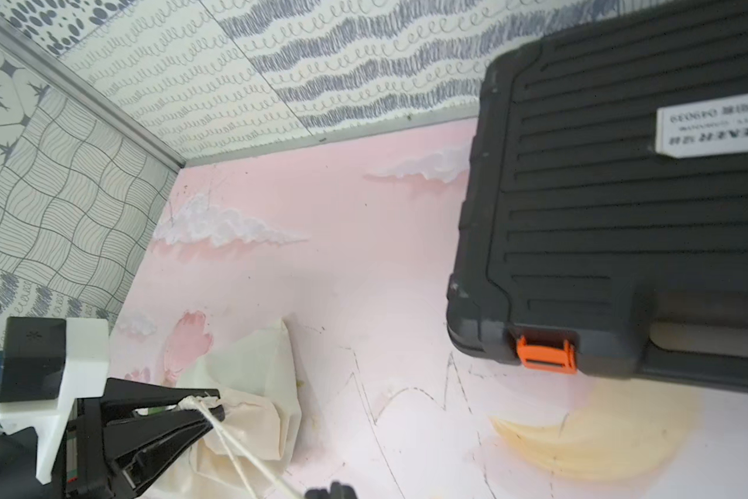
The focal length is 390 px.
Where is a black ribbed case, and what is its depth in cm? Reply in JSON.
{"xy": [680, 216], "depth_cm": 25.0}
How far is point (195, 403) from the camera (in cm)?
28.4
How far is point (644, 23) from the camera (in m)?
0.309
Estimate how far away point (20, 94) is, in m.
0.678
